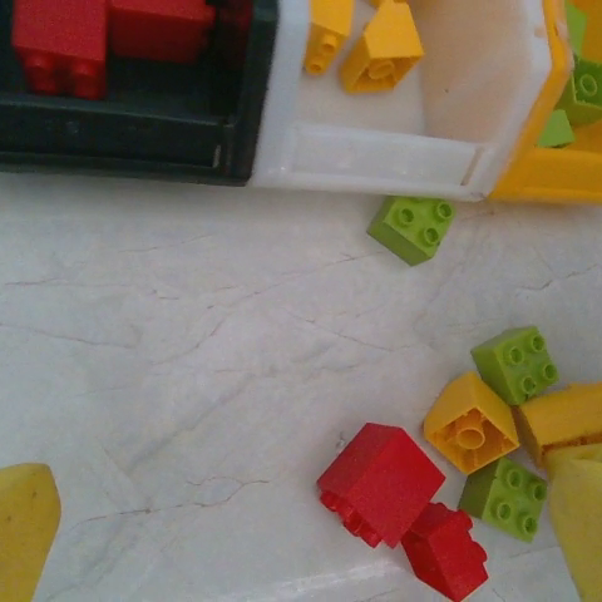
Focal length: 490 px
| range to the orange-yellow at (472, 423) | 23.3 cm |
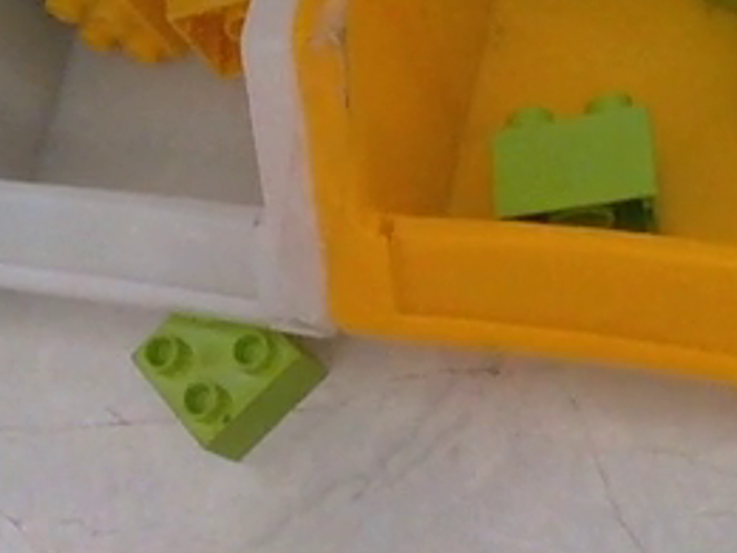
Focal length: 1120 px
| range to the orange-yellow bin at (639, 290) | 20.2 cm |
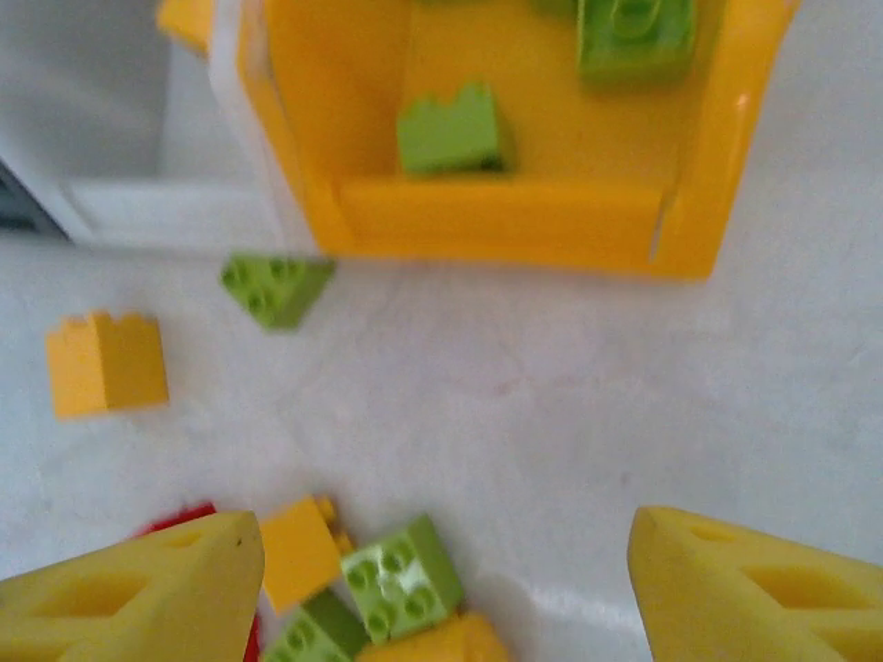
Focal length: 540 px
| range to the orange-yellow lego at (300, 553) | 19.7 cm |
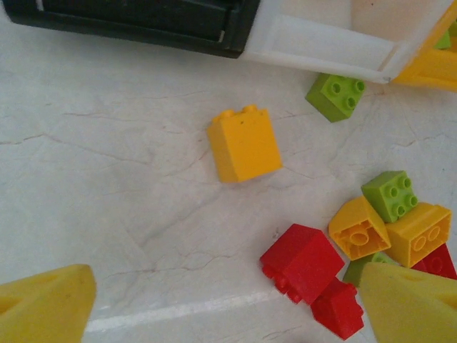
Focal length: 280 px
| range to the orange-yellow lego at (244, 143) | 16.5 cm |
